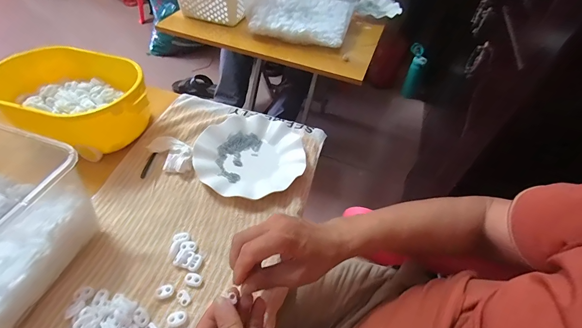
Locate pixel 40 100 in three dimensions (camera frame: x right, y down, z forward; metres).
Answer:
(-0.435, -0.110, 0.513)

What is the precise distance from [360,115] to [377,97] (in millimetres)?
117

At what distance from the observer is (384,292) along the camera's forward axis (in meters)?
0.401

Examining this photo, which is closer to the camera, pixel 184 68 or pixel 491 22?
pixel 491 22

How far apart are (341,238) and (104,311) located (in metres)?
0.287

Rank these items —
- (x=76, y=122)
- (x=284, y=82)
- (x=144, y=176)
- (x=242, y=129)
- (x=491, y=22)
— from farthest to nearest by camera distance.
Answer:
(x=284, y=82) → (x=491, y=22) → (x=242, y=129) → (x=144, y=176) → (x=76, y=122)

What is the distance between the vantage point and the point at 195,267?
0.386 metres

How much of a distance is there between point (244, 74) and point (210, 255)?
3.256 feet

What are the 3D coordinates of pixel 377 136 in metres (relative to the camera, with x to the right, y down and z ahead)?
(0.444, -0.139, 1.521)

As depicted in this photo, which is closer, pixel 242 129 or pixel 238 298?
pixel 238 298

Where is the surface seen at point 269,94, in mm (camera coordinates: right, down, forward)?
(-106, -335, 1421)

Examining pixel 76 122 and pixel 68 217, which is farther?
pixel 76 122

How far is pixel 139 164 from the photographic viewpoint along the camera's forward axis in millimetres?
489

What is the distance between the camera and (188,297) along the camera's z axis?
364 mm

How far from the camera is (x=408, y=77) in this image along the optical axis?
157.7 centimetres

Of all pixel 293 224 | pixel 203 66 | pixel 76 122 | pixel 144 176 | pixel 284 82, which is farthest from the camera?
pixel 203 66

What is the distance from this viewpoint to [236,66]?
1.220 m

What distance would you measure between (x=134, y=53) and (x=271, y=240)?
1822mm

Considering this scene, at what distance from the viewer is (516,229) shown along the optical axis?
1.043 ft

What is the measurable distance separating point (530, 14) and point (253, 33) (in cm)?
62.6

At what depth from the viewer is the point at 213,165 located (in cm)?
49.3

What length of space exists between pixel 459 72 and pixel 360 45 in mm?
766

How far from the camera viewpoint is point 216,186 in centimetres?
45.5
